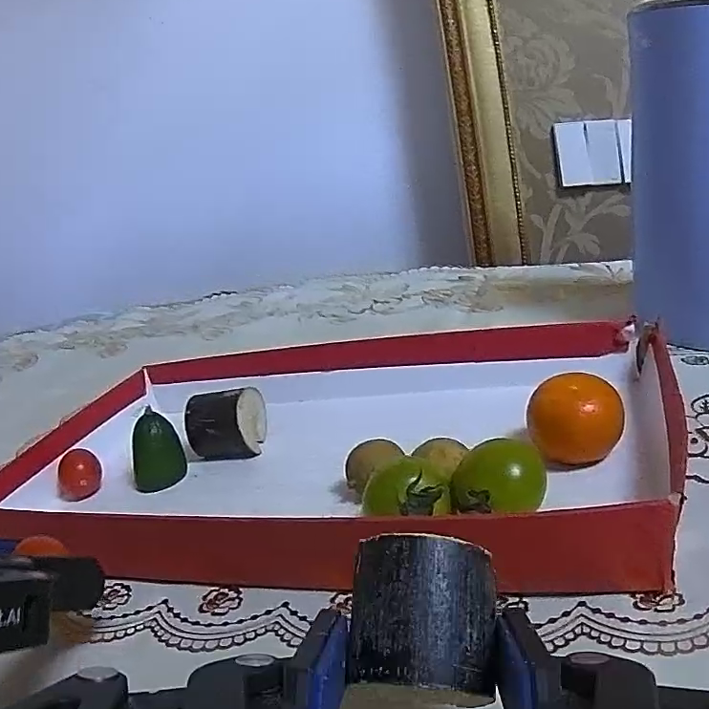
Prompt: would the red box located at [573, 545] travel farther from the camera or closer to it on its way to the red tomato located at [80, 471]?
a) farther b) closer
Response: a)

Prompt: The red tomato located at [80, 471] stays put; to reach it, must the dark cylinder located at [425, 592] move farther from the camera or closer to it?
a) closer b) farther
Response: b)

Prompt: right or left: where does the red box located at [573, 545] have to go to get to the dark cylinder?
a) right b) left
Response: b)

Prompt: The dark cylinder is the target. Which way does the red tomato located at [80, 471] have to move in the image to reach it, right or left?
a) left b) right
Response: b)

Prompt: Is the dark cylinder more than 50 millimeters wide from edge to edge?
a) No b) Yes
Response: a)

